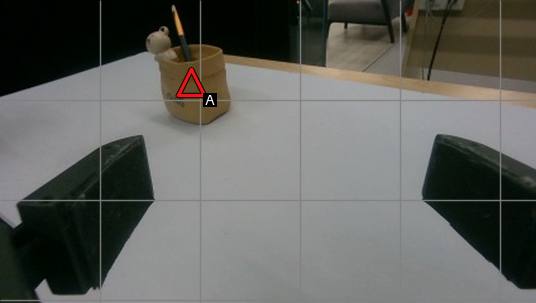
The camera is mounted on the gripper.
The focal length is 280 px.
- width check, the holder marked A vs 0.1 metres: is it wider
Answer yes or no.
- no
